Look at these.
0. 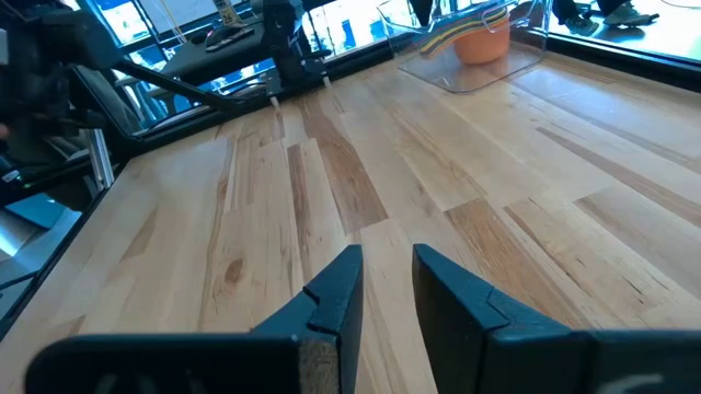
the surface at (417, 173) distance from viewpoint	36.8 centimeters
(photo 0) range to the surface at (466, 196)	31.8 centimeters
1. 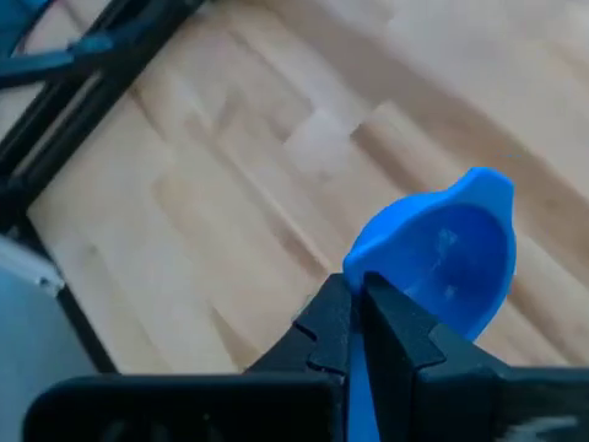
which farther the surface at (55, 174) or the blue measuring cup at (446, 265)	the surface at (55, 174)
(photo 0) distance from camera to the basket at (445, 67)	52.0 centimeters
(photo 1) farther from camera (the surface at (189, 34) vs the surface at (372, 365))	the surface at (189, 34)
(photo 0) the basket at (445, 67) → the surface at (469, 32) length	6.3 centimeters
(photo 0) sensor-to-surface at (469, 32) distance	46.6 centimeters
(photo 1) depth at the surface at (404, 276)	12.7 centimeters
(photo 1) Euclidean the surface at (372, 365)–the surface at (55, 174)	48.4 centimeters
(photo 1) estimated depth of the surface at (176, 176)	40.0 centimeters
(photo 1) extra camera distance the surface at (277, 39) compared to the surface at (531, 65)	8.7 centimeters
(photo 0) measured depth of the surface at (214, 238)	38.5 centimeters
